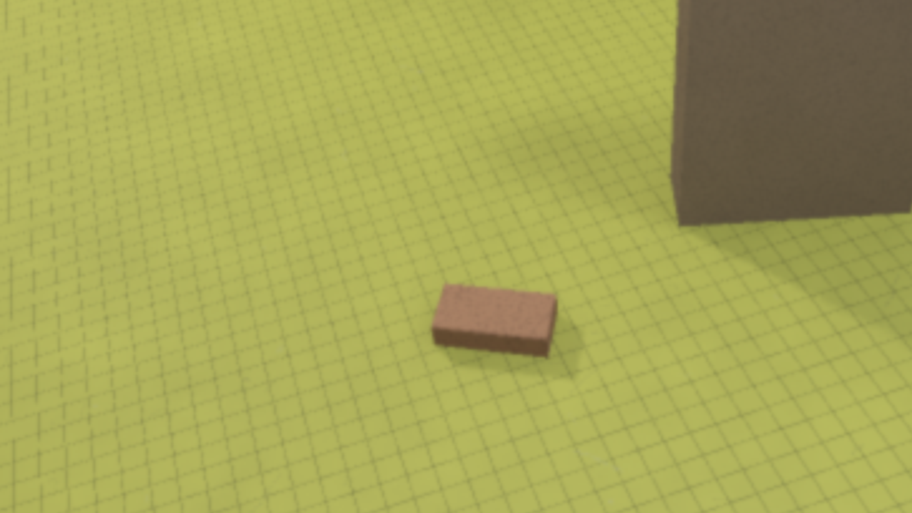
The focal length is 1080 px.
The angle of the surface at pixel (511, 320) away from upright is 89°.
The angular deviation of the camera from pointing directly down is 44°.
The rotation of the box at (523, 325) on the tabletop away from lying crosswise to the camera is 13°.
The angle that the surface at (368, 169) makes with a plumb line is 90°.
